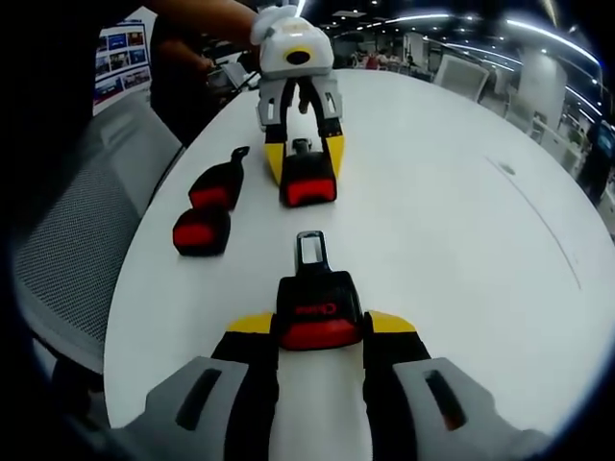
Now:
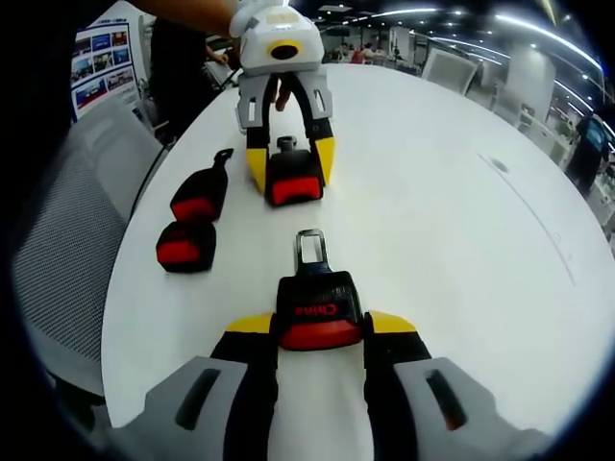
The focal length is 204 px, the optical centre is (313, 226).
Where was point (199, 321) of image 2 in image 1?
[208, 303]
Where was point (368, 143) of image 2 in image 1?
[380, 145]
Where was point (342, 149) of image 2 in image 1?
[353, 148]
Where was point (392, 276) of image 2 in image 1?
[398, 267]
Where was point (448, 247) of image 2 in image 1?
[453, 243]
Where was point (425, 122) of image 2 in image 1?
[436, 127]
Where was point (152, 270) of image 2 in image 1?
[165, 255]
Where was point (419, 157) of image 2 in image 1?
[429, 159]
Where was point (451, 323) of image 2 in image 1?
[454, 316]
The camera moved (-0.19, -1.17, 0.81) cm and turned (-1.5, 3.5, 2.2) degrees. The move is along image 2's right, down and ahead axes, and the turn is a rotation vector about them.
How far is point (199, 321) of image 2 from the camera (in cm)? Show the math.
Match in image 1: (208, 303)
Lens distortion: too large to triangulate
Depth by eye ≈ 12.7 cm
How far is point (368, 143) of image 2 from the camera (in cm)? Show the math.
Match in image 1: (380, 145)
Lens distortion: too large to triangulate
Depth by eye ≈ 27.2 cm
